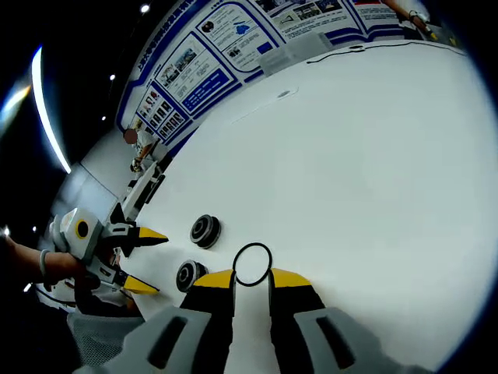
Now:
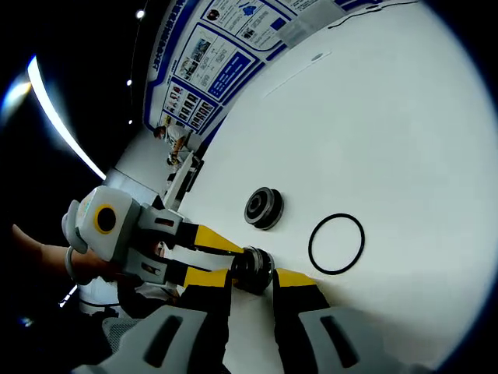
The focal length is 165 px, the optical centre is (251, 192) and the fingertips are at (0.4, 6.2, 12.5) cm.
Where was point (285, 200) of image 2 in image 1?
[223, 226]
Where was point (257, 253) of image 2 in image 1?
[196, 266]
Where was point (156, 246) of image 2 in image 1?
[112, 253]
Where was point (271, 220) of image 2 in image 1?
[210, 241]
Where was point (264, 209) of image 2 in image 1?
[205, 232]
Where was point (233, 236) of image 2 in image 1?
[180, 250]
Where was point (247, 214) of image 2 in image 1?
[191, 235]
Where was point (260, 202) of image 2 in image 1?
[202, 226]
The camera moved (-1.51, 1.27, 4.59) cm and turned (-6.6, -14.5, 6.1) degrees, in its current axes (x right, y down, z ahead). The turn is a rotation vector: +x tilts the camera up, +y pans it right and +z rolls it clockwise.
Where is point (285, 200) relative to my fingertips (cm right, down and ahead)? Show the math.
Same point in image 1: (223, 226)
Lens distortion: too large to triangulate
Depth by eye ≈ 16.3 cm
Right of the camera = (x − centre x) × depth ÷ focal length = (285 − 251) × 16.3 ÷ 165 = 3.4 cm
Down from the camera = (y − centre y) × depth ÷ focal length = (200 − 192) × 16.3 ÷ 165 = 0.8 cm
From the fingertips = (right, down, depth) − fingertips = (3.4, 0.8, 16.3) − (0.4, 6.2, 12.5) = (3.0, -5.4, 3.8) cm
Between the fingers? no
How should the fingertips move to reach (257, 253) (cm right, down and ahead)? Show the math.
Same point in image 1: (196, 266)
Lens distortion: too large to triangulate
Depth by eye ≈ 13.3 cm
Right of the camera ≈ 0.4 cm
Down from the camera ≈ 5.1 cm
From the fingertips = (right, down, depth) − fingertips = (0.4, 5.1, 13.3) − (0.4, 6.2, 12.5) = (0.0, -1.1, 0.8) cm
Between the fingers? maybe
